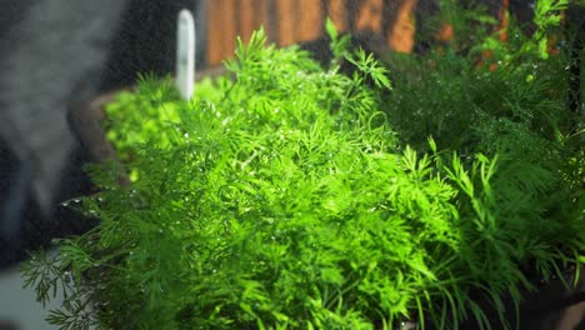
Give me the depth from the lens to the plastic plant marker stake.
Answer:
1.21 m.
